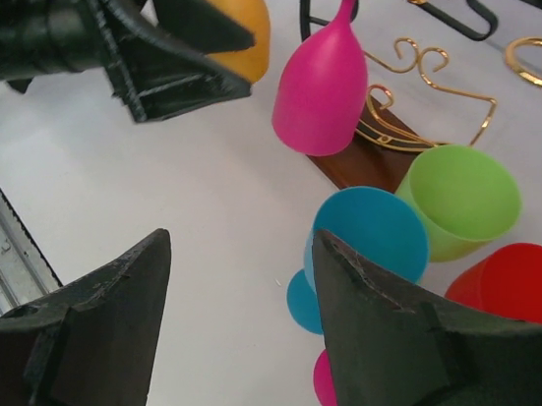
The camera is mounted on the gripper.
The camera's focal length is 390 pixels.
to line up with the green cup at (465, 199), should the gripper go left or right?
right
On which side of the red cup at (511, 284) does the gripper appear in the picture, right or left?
left
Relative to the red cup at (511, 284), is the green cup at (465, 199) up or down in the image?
up
